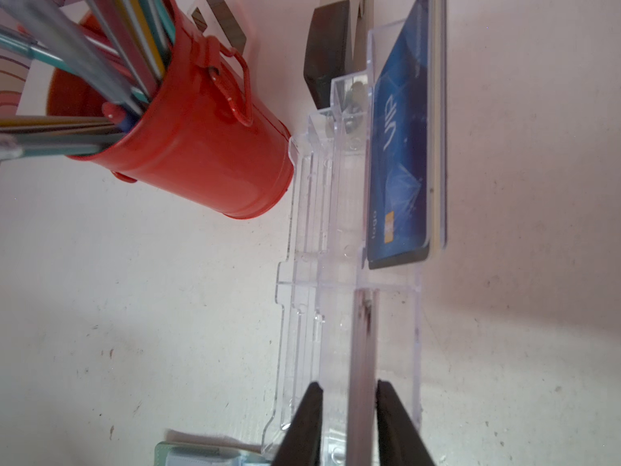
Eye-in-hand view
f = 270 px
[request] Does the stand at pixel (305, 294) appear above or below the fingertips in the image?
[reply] In the image, the stand at pixel (305, 294) is above the fingertips.
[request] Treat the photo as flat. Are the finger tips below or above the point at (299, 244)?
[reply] In the photo, the finger tips are below the point at (299, 244).
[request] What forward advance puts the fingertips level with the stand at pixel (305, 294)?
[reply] Approximately 10.8 centimetres.
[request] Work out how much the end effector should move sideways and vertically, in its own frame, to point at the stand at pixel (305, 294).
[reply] Go 2.9 centimetres to the left and 3.9 centimetres down.
